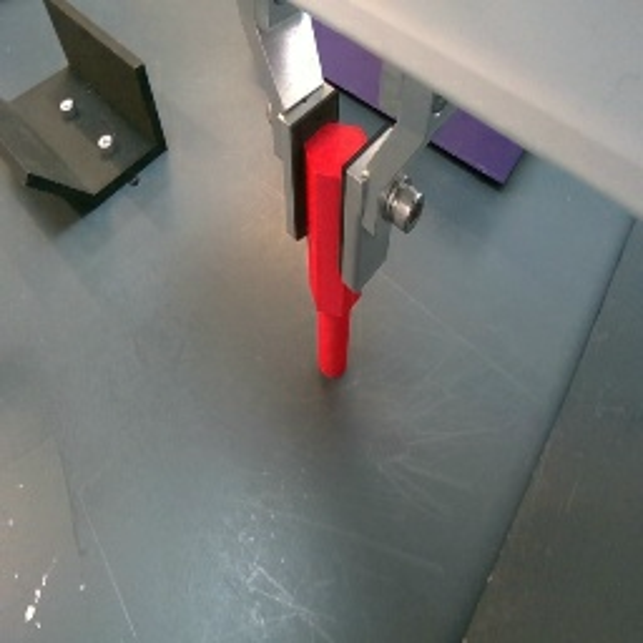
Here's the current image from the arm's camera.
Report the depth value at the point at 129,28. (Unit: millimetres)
Approx. 350 mm.
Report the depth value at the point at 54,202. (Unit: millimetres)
Approx. 258 mm.
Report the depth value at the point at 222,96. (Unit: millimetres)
Approx. 305 mm.
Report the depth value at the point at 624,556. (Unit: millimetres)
Approx. 131 mm.
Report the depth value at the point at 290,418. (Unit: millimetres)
Approx. 192 mm.
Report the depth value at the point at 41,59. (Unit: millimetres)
Approx. 333 mm.
